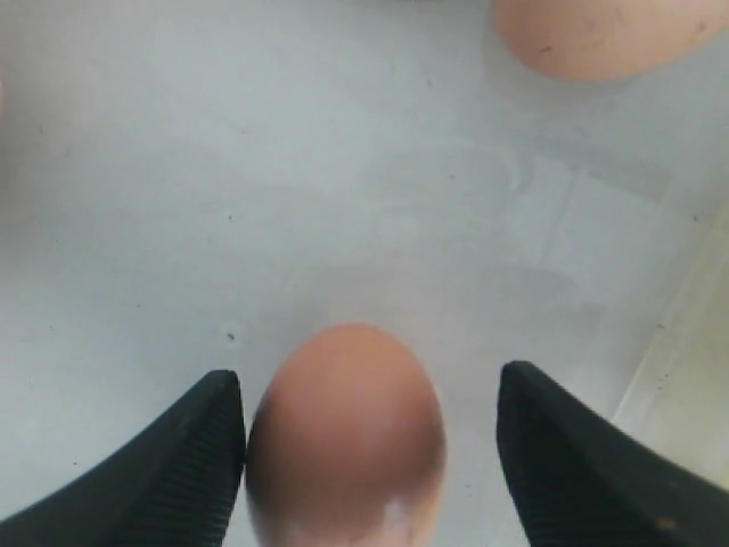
The Euclidean distance from the gripper fingertips to the egg at <345, 464> is 0.02 m.
